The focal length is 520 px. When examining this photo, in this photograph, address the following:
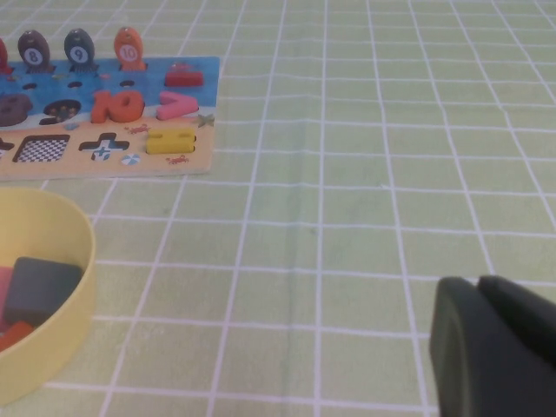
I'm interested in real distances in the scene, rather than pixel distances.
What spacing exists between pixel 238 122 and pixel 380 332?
0.699 ft

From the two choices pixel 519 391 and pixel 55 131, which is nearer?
pixel 519 391

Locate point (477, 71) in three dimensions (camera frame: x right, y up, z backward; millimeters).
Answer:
(176, 122, -451)

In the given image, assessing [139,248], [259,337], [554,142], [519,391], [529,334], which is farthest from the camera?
[554,142]

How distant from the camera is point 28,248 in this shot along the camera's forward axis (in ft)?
0.984

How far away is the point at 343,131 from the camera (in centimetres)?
39.2

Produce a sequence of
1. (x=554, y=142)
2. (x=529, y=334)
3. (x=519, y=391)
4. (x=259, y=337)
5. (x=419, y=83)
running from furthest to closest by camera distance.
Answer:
(x=419, y=83) → (x=554, y=142) → (x=259, y=337) → (x=529, y=334) → (x=519, y=391)

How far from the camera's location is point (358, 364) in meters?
0.245

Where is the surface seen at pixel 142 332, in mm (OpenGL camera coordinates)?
(-64, -59, -264)

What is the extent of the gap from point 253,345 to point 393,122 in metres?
0.219

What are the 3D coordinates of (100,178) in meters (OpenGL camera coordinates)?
(-0.116, 0.024, -0.359)

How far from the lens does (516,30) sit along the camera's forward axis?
0.509m

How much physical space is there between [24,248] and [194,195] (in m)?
0.104

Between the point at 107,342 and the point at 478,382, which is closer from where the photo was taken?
the point at 478,382

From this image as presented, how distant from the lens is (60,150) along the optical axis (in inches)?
15.11

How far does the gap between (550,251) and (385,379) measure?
130 mm

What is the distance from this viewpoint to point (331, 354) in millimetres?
250

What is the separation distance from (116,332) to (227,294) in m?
0.058

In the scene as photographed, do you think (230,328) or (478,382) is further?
(230,328)

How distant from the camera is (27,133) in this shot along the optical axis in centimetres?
40.2

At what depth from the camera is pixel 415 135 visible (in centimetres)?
38.3

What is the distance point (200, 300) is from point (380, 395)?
103 mm

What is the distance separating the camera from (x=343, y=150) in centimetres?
37.4
